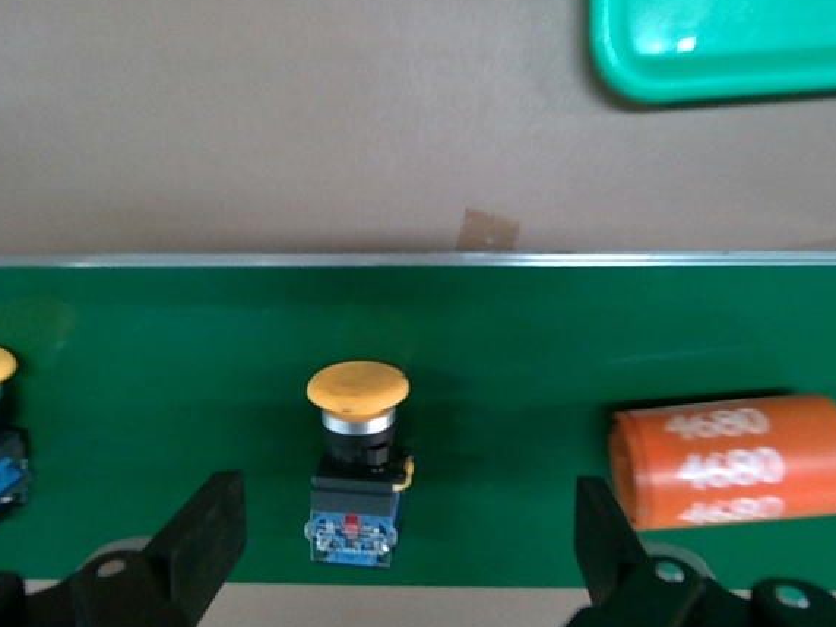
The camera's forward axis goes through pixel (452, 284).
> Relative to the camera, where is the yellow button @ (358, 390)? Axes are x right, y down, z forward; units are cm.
(-3.5, 4.0, 21.3)
